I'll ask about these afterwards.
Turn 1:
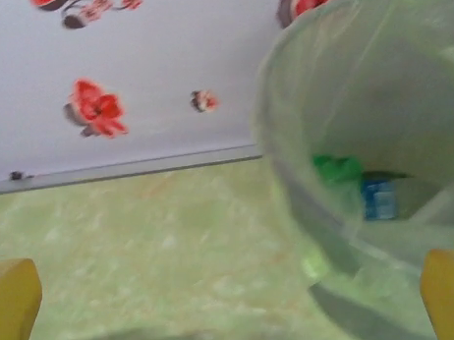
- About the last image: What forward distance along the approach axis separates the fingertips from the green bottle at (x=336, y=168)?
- 28.6 centimeters
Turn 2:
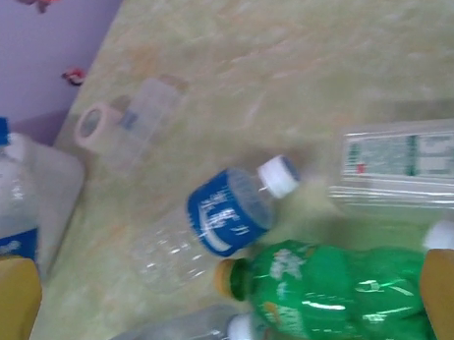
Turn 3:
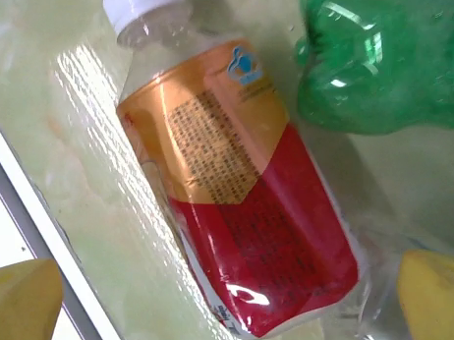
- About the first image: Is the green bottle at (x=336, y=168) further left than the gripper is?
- no
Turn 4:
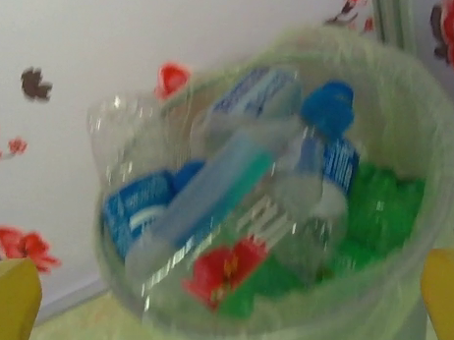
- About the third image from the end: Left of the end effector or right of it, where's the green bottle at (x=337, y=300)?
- right
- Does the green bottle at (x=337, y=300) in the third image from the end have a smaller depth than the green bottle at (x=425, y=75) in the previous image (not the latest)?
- no
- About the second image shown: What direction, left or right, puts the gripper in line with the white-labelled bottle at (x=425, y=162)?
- right
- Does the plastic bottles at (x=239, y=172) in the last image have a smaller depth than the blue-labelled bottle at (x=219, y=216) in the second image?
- yes
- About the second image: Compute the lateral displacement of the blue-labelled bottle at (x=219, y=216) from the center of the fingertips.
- 0.4 centimeters left
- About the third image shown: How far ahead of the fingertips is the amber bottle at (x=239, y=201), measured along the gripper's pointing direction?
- 2.8 centimeters
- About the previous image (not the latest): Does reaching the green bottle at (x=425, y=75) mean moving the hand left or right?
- right
